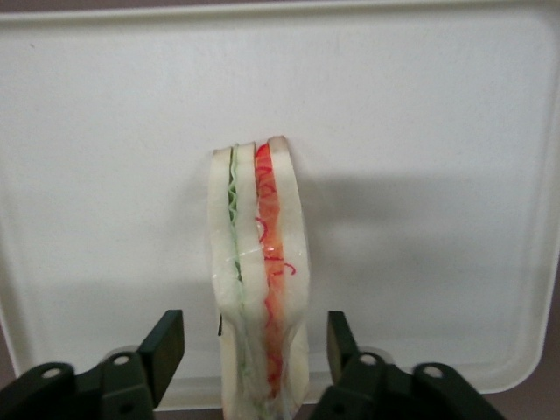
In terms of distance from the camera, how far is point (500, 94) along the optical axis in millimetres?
206

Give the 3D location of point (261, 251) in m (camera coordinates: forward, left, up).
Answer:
(0.162, 0.010, -0.018)

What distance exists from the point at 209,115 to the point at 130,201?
0.075 metres

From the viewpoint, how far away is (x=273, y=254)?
160 mm

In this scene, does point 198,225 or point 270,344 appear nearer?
point 270,344

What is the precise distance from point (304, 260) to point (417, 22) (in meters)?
0.153

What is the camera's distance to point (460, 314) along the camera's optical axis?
244 millimetres

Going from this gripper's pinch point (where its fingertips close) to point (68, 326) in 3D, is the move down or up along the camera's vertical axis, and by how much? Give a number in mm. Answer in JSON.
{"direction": "down", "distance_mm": 27}

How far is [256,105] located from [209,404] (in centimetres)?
22.1

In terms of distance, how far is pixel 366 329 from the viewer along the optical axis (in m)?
0.245

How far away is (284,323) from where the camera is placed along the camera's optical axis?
15.3cm

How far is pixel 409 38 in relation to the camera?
19.7cm

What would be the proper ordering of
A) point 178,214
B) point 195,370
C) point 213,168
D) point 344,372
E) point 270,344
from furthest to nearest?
point 195,370 > point 178,214 > point 213,168 > point 270,344 > point 344,372

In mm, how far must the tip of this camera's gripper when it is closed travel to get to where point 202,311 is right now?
88

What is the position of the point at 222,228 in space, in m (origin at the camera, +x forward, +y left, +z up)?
(0.173, 0.030, -0.007)

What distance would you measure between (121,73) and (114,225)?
9.4 centimetres

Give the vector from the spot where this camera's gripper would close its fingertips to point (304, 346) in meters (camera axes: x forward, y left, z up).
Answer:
(0.001, -0.023, -0.012)

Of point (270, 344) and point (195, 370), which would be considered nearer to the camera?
point (270, 344)

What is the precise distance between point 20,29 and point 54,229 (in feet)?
0.387

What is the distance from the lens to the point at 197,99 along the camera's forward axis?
0.202 meters

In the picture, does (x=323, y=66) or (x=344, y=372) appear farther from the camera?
(x=323, y=66)

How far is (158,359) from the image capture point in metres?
0.124

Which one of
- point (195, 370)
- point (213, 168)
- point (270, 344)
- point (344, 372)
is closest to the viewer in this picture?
point (344, 372)

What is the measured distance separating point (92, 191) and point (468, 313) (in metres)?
0.271

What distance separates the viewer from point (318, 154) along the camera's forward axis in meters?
0.212

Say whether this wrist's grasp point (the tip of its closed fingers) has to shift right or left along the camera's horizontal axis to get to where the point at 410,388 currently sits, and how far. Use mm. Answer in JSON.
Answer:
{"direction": "right", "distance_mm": 51}

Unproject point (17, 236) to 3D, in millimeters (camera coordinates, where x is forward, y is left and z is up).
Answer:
(222, 174, -15)
